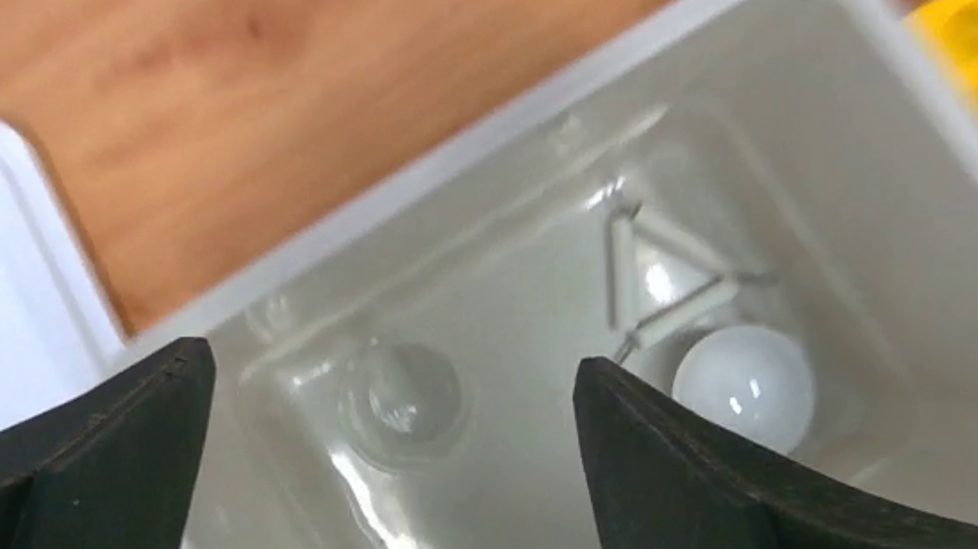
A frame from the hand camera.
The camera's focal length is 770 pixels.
<question>As seen in the frame, on which horizontal side of the fingertips is the triangle?</question>
<answer>Right</answer>
<question>Sideways direction to move the gripper away from the dish at (743, 384)?</question>
<answer>Left</answer>
<question>Which is it in the photo: is the dish at (743, 384) up or down from the triangle?</question>
<answer>Down</answer>
